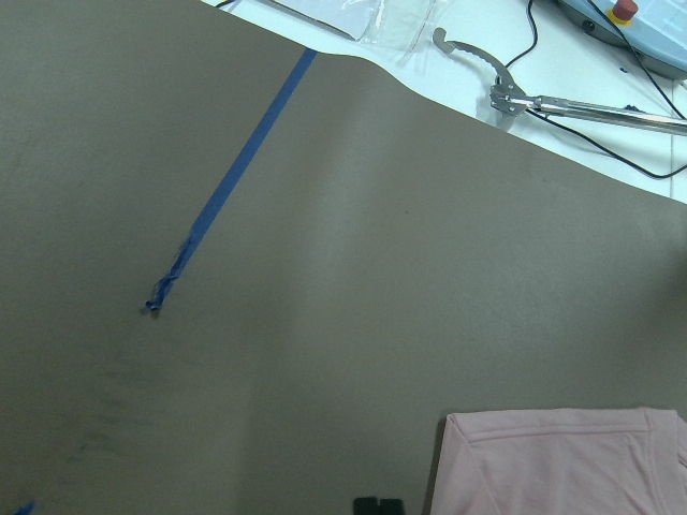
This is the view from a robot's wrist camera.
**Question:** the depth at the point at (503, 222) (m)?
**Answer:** Approximately 0.369 metres.

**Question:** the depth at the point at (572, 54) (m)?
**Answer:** Approximately 0.658 metres.

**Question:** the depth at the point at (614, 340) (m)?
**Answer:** Approximately 0.341 metres.

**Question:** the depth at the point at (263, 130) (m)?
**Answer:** Approximately 0.364 metres.

